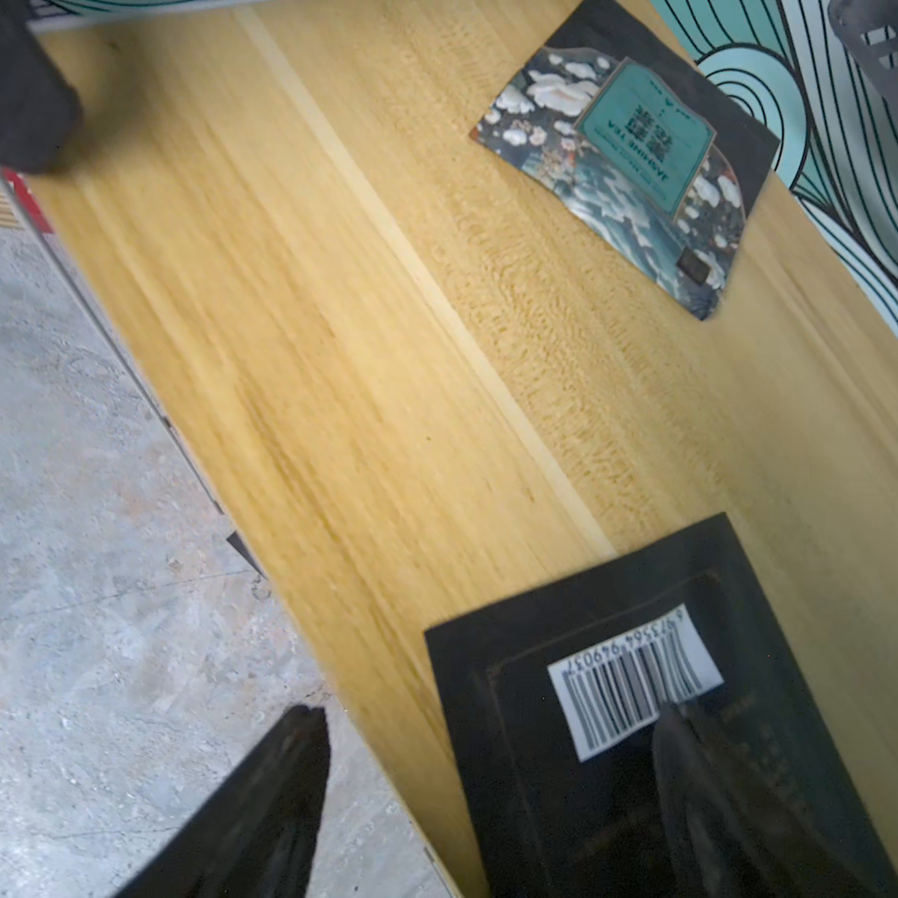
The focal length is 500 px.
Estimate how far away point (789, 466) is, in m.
0.136
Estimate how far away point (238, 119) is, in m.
0.110
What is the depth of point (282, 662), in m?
0.371
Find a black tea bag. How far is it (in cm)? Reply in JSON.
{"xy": [533, 701], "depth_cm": 9.3}
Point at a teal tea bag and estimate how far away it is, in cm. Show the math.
Pixel: (627, 155)
Endpoints: (530, 58), (743, 230)
Apparent size = √((743 − 530)² + (230 − 58)²) = 274 px
Real size ≈ 8.1 cm
Depth = focal length × real size ÷ apparent size = 500 × 8.1 ÷ 274 = 14.8 cm
